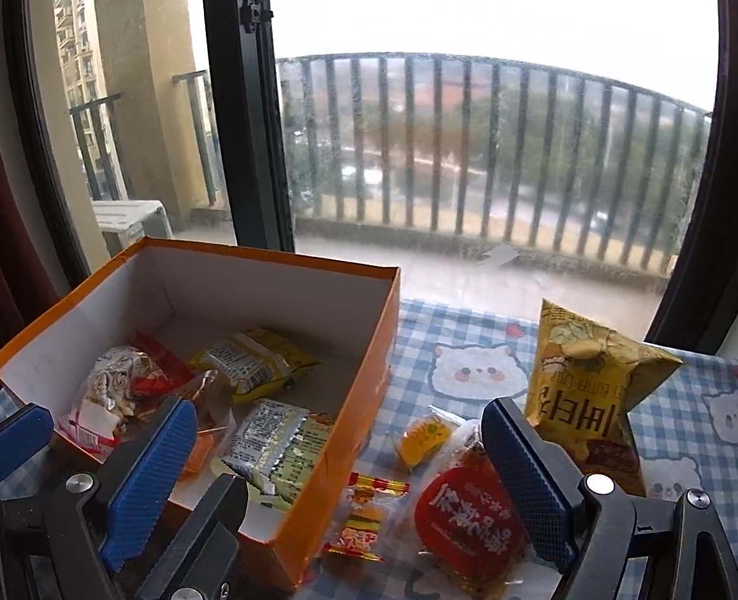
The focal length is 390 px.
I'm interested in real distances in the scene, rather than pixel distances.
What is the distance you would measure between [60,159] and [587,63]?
4.396 ft

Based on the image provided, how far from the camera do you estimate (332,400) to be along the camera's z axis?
0.343 metres

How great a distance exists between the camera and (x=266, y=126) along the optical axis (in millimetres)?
596

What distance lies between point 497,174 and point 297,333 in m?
0.402

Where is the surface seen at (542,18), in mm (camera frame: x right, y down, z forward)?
(251, -388, 405)

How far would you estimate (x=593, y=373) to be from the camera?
269mm

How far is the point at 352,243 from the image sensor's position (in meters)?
0.729

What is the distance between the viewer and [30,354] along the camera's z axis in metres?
0.255

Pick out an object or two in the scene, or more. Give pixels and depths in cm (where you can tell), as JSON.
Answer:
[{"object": "checked-cloth table", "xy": [723, 496]}, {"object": "yellow chip bag", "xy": [589, 394], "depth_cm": 26.4}, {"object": "balcony window", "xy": [468, 50]}]

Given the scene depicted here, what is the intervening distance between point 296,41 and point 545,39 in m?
0.382

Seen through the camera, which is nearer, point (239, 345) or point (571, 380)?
point (571, 380)

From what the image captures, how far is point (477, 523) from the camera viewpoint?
9.11 inches

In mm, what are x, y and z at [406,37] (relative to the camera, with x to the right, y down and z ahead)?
(62, -383, 484)

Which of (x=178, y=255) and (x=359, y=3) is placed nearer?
(x=178, y=255)

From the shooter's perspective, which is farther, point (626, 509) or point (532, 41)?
point (532, 41)

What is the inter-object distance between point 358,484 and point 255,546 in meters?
0.135

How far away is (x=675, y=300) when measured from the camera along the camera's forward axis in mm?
521

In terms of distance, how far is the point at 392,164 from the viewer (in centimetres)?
61.6
